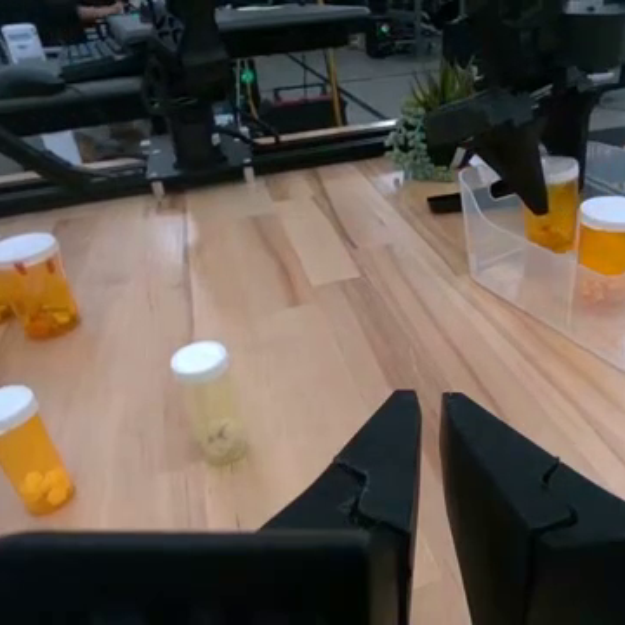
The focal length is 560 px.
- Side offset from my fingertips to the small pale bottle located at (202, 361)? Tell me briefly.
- It comes to 9.8 centimeters to the left.
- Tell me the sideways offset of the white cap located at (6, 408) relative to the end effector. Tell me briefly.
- 17.9 centimeters to the left to line up with the white cap located at (6, 408).
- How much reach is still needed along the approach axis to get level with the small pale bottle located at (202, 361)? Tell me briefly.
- Still 15.2 centimeters.
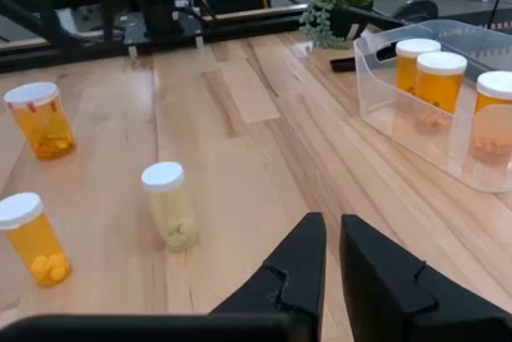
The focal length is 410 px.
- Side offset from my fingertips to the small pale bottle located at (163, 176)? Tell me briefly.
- It comes to 10.0 centimeters to the left.
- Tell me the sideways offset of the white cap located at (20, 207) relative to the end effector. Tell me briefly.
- 18.1 centimeters to the left to line up with the white cap located at (20, 207).
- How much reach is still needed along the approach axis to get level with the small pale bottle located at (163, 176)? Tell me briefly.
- Still 15.2 centimeters.
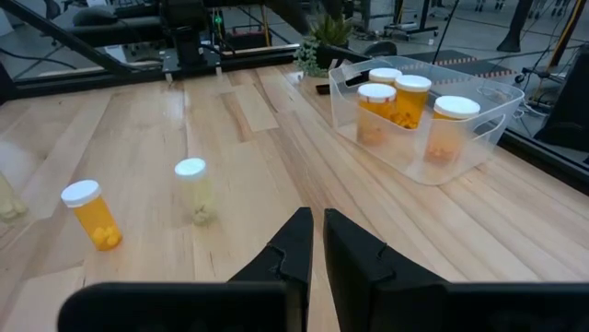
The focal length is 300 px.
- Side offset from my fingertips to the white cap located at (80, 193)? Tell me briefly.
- It comes to 18.3 centimeters to the left.
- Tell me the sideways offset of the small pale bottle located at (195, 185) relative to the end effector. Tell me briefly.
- 9.8 centimeters to the left to line up with the small pale bottle located at (195, 185).
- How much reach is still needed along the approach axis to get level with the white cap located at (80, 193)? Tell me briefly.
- Still 12.1 centimeters.
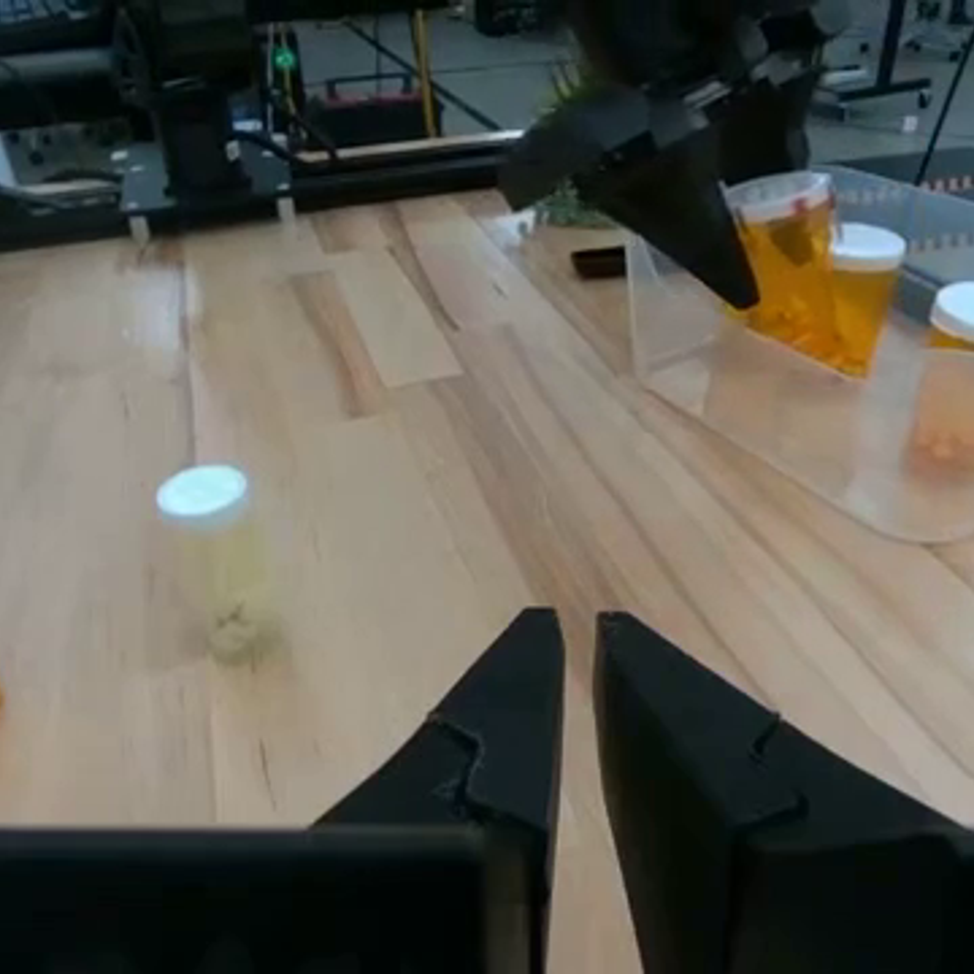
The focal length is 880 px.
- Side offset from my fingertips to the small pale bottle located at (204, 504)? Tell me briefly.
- It comes to 10.0 centimeters to the left.
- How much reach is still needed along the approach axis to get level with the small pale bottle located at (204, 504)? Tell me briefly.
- Still 14.8 centimeters.
